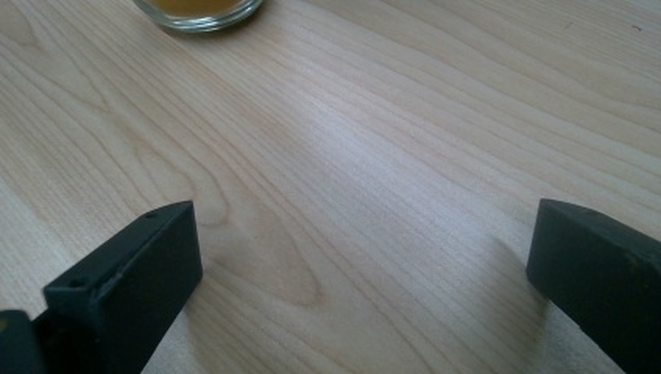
camera-to-point at (494, 215) distance: 114 millimeters
the point at (186, 36) depth value: 151 millimeters
Euclidean the point at (388, 324)–the point at (147, 346): 63 millimeters
the point at (348, 337) distance from the point at (494, 215): 63 millimeters
sensor-to-point at (348, 337) distance: 97 millimeters
closer to viewer the point at (147, 346) vs the point at (243, 217): The point at (147, 346)
distance camera to the point at (388, 324): 98 millimeters
